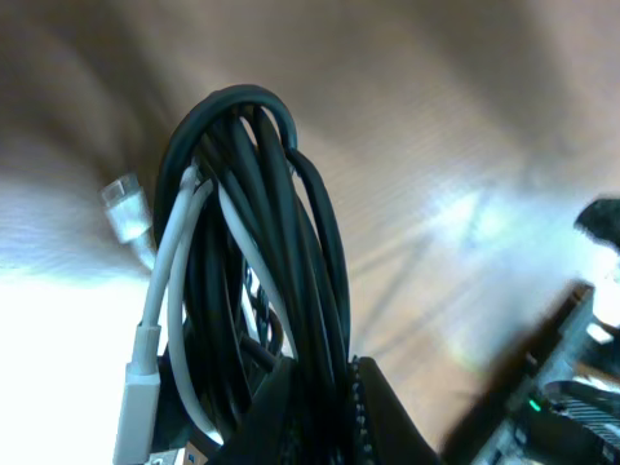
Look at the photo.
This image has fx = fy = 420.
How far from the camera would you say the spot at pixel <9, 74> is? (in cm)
14
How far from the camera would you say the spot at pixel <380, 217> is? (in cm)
27
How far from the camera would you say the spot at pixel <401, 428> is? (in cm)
6
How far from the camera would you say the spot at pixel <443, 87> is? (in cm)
28
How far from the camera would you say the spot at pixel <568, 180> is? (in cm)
44
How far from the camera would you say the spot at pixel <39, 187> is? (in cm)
15
